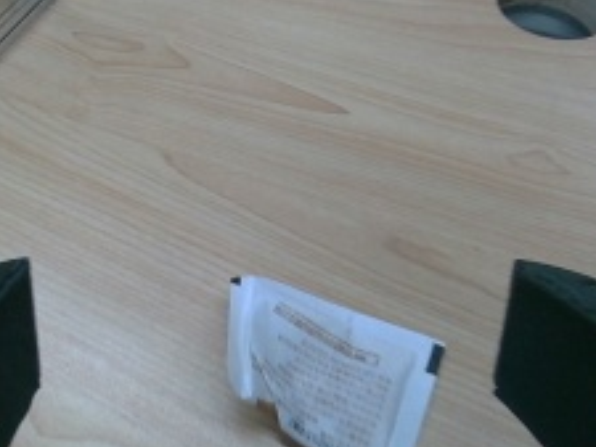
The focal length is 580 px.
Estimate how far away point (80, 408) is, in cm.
17.4
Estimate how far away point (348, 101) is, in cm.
23.5
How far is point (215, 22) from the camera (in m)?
0.266
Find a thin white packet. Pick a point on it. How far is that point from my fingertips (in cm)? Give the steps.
Where the fingertips would meet: pixel (261, 284), depth ~ 11.2 cm
Thin white packet: pixel (340, 403), depth ~ 15.1 cm
Forward = object depth - fingertip depth = 15.1 - 11.2 = 3.9 cm
Right of the fingertips ~ 2.4 cm
Down from the fingertips ~ 3.4 cm
Total distance = sqrt(forward**2 + right**2 + down**2) = sqrt(3.9**2 + 2.4**2 + 3.4**2) = 5.7 cm
